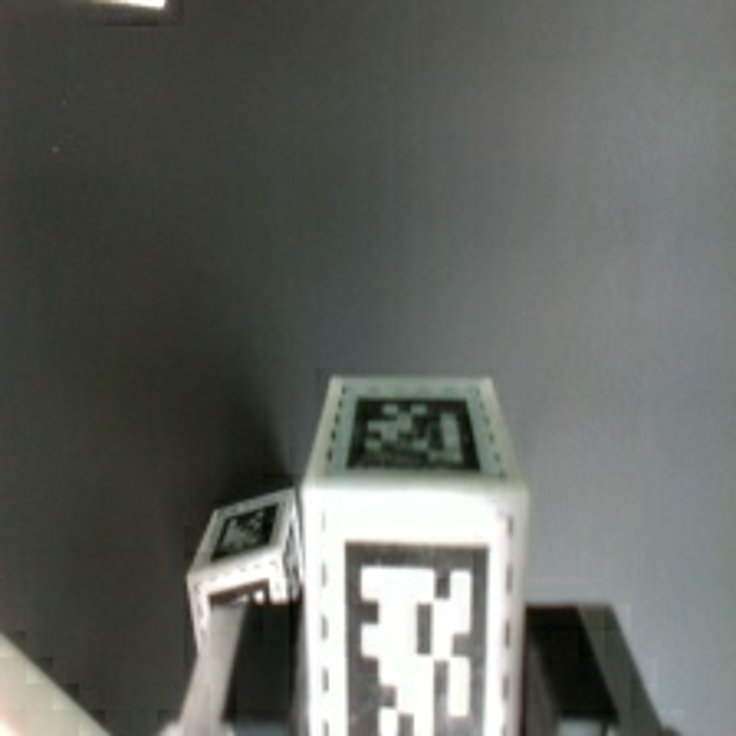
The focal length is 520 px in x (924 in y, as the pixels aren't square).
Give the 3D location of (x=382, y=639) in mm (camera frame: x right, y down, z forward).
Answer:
(1, 22, 73)

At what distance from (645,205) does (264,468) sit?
0.146 metres

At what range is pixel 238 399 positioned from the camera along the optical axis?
189mm

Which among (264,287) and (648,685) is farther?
(648,685)

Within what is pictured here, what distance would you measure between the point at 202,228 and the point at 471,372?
0.327ft

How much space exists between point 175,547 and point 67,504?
40 mm

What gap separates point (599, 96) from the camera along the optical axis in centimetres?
17.7

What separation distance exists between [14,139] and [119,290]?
0.143ft

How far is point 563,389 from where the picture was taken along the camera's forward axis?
0.624 ft

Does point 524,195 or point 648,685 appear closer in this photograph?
point 524,195

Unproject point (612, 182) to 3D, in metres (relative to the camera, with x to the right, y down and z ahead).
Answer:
(0.083, -0.035, 0.181)

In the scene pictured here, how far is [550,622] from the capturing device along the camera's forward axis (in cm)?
7.9

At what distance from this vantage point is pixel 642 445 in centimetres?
19.3

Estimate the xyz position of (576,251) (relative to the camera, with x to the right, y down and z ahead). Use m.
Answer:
(0.072, -0.022, 0.184)

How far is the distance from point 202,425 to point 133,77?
0.232 feet

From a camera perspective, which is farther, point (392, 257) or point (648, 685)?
point (648, 685)

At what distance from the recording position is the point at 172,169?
0.178 meters

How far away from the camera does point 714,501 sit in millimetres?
197

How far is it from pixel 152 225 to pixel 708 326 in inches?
7.80

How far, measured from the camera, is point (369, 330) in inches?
7.33

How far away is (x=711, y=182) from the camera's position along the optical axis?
18.1 cm
